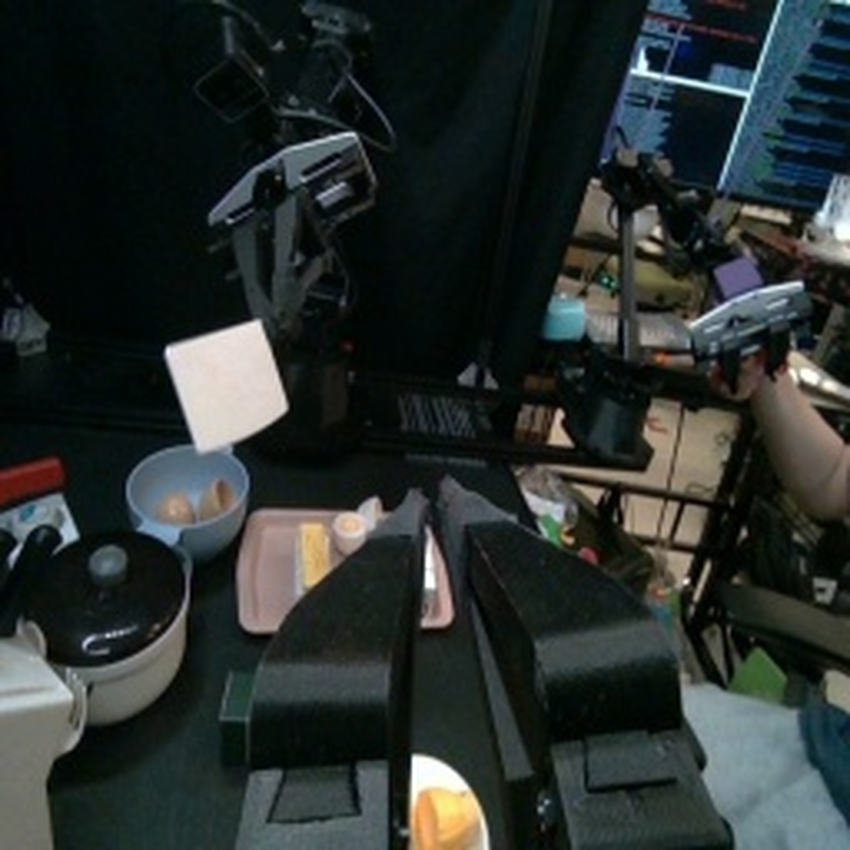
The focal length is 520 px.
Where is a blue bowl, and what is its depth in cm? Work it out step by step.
Location: (187, 499)
Endpoints: (138, 466), (243, 522)
Size in the image = √((243 − 138)² + (522 − 466)²) = 119 px
Actual size ≈ 10.7 cm
Distance from the camera = focal length × actual size / size in the image = 520 × 10.7 / 119 = 46.8 cm
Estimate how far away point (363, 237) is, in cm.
64.6
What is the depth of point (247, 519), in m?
0.507
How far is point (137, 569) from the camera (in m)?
0.367
